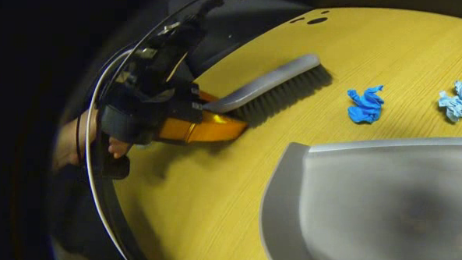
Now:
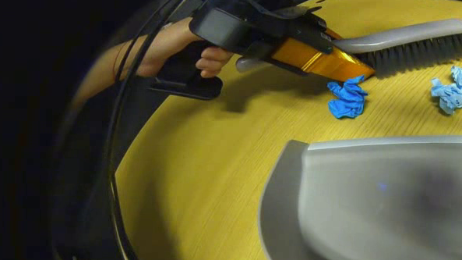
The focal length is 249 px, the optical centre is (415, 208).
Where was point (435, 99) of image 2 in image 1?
[442, 109]
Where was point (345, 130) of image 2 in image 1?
[364, 133]
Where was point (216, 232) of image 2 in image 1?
[237, 222]
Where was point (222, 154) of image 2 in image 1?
[241, 151]
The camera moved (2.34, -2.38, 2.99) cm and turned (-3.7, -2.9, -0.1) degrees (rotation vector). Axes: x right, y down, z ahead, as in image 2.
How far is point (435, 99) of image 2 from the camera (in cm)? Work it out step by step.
Match in image 1: (442, 109)
Lens distortion: too large to triangulate
Depth by eye ≈ 22.4 cm
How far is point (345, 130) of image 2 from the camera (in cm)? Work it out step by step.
Match in image 1: (364, 133)
Lens distortion: too large to triangulate
Depth by eye ≈ 21.6 cm
